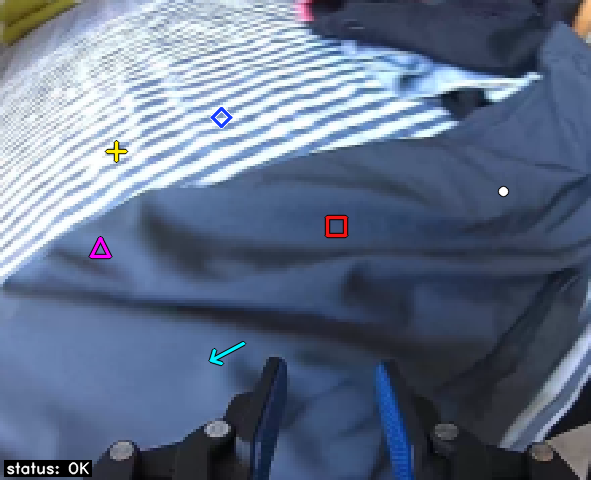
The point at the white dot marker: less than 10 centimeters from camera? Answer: No.
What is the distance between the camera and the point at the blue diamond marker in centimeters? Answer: 28.4 centimeters.
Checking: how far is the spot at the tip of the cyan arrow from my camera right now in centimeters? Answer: 14.2 centimeters.
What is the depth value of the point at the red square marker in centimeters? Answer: 18.0 centimeters.
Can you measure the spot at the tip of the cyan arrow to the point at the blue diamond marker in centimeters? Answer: 22.2 centimeters.
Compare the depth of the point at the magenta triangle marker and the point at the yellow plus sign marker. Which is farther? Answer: The point at the yellow plus sign marker.
